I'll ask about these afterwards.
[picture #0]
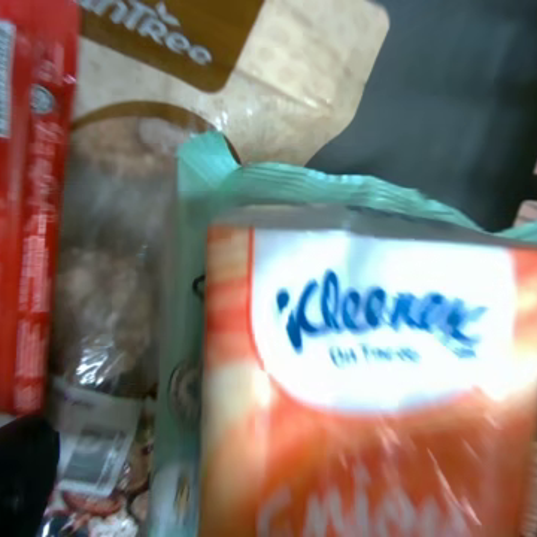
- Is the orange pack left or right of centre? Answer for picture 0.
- right
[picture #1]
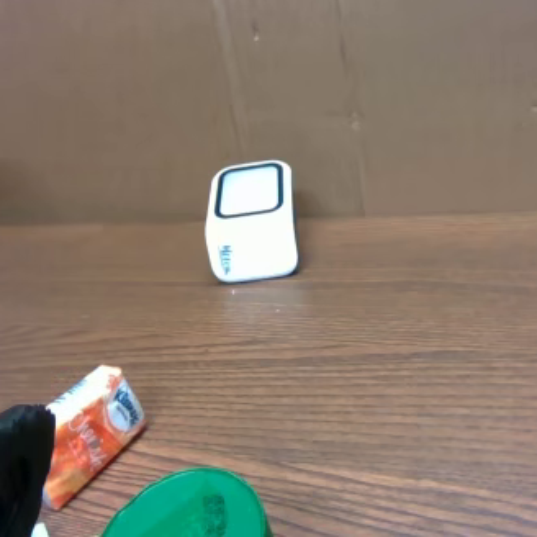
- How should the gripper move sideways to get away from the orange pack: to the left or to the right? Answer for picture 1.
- right
